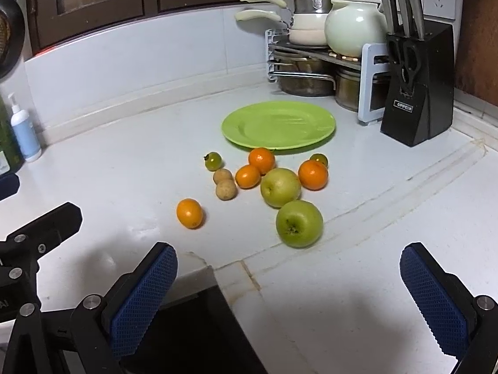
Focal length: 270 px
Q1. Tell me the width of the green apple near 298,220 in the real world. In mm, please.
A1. About 49 millimeters.

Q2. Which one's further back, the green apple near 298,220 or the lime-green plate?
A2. The lime-green plate.

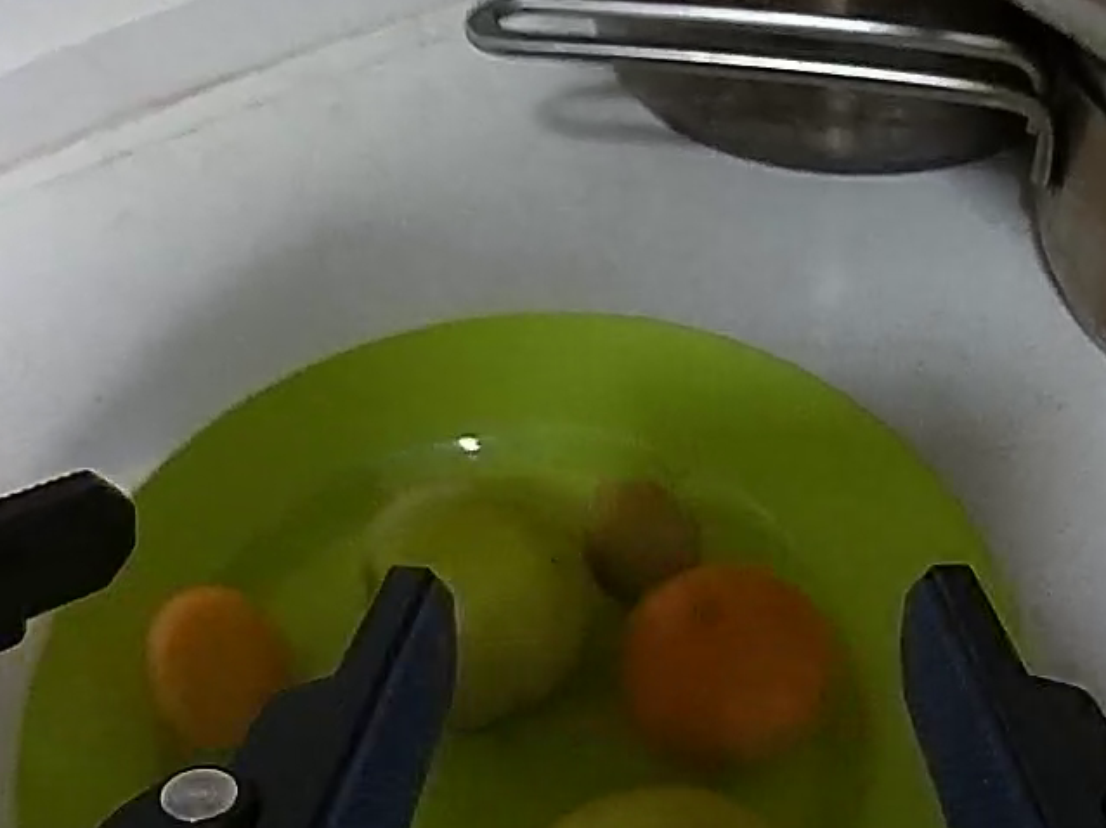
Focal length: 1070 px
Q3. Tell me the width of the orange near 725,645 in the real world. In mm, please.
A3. About 41 millimeters.

